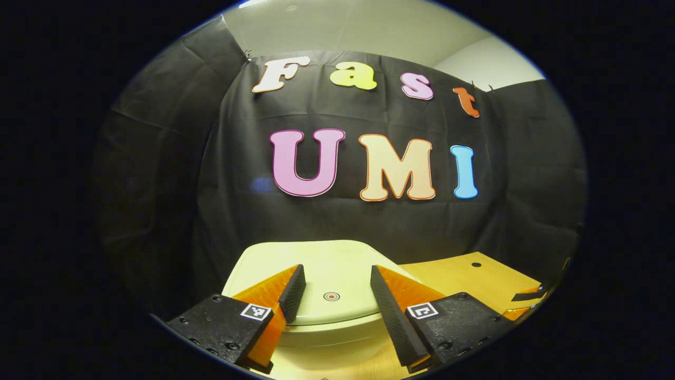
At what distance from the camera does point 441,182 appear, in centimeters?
62.5

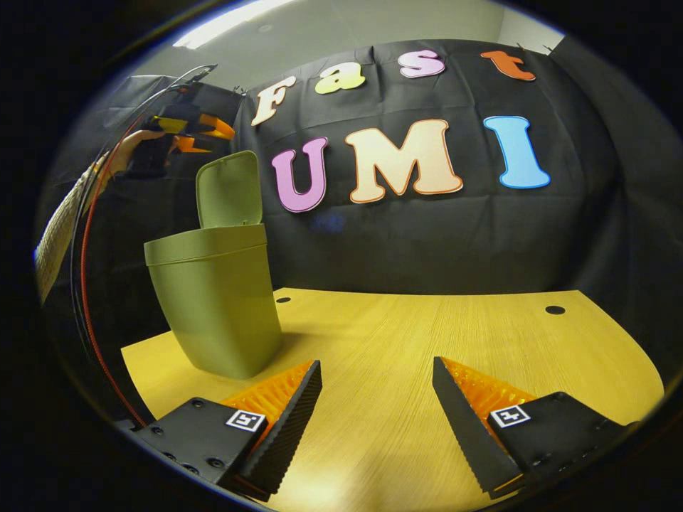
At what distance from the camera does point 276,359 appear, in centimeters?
42.3

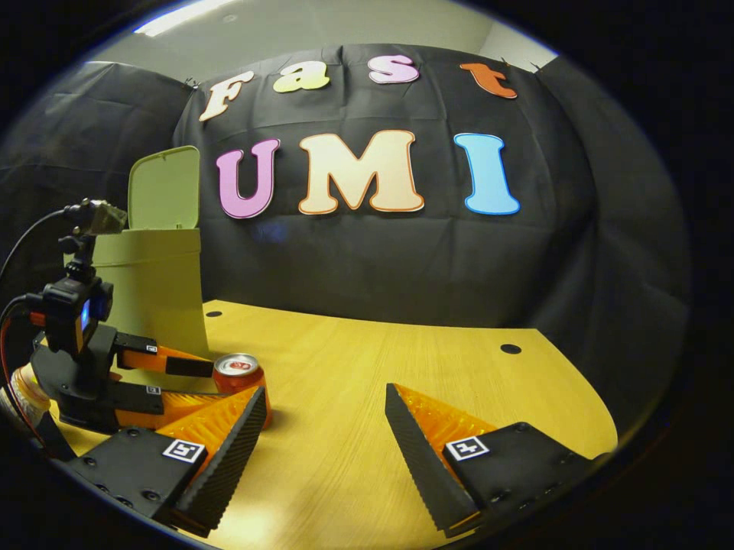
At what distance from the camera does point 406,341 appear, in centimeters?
59.7

